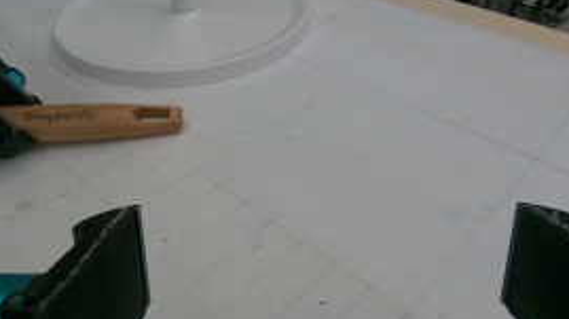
Measured across, the wooden handle comes to 2.2 cm.
The overall length of the wooden handle works out to 9.4 cm.
